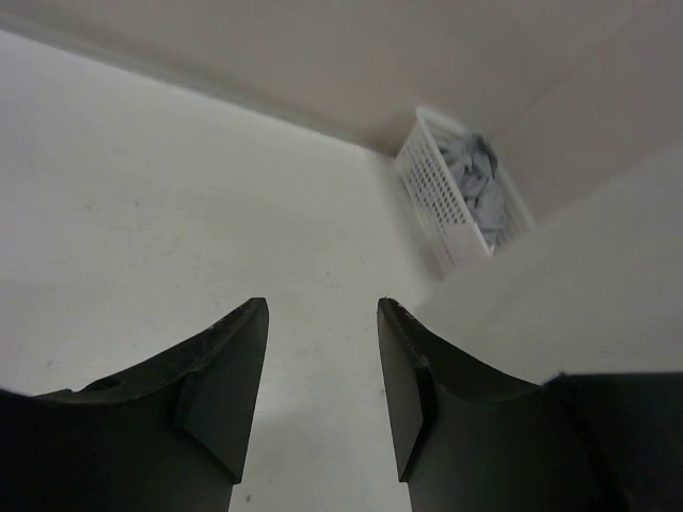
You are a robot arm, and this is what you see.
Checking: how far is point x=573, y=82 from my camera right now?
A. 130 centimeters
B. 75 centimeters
B
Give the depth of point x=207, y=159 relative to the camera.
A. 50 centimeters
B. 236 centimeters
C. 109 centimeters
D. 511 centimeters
A
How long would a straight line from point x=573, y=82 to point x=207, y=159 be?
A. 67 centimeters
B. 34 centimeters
A
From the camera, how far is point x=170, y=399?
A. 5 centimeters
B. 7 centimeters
B
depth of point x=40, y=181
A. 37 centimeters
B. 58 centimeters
A
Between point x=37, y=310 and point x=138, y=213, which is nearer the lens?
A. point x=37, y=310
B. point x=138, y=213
A
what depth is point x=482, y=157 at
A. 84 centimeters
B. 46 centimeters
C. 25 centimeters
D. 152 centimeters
A
